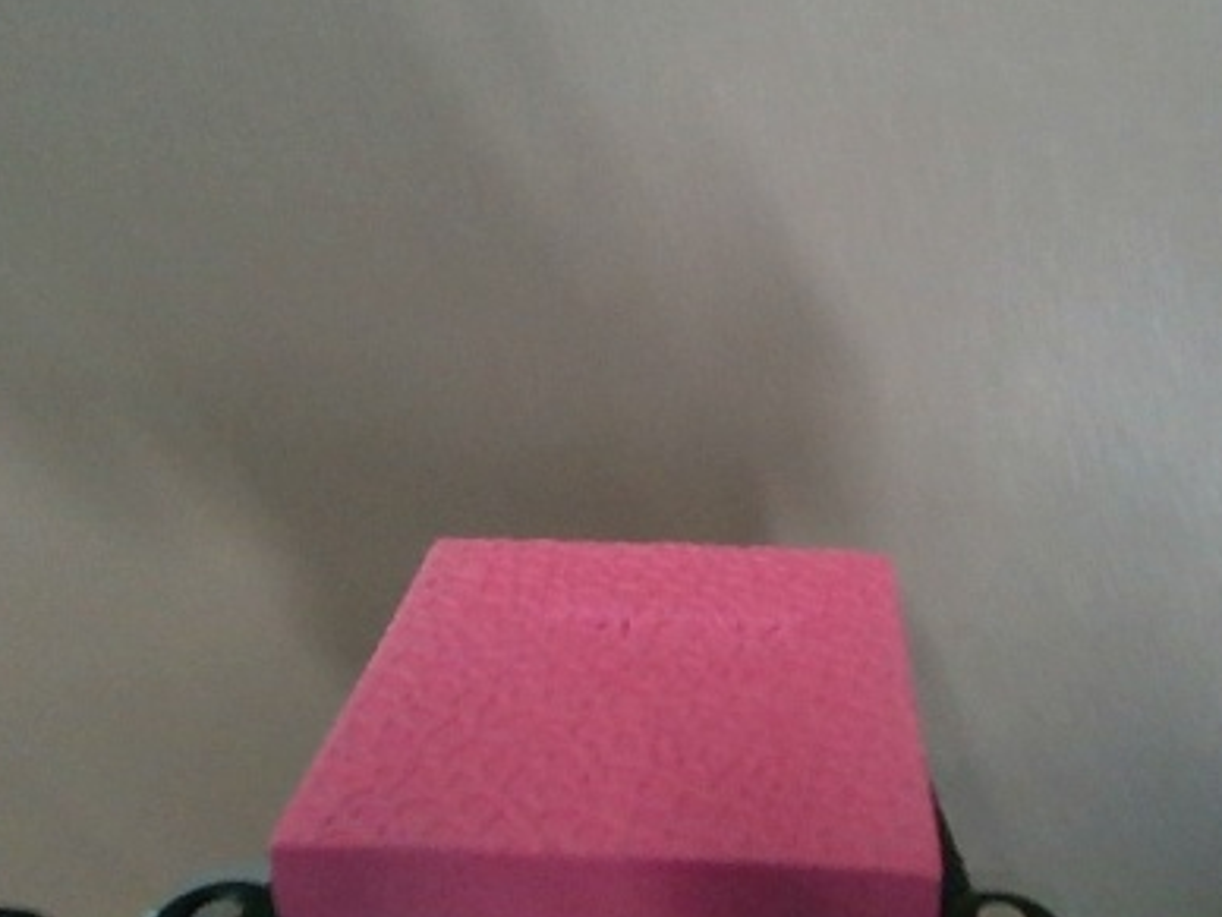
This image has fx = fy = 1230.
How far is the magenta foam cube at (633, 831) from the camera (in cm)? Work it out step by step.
Actual size: about 5.9 cm
Edge pixels: (278, 831), (933, 831)
Size in the image = 933 - 278 = 655 px
Distance from the camera = focal length * actual size / size in the image = 1230 * 5.9 / 655 = 11.1 cm
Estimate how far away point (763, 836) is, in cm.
11.0
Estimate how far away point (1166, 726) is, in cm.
20.2
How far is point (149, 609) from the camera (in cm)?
21.0
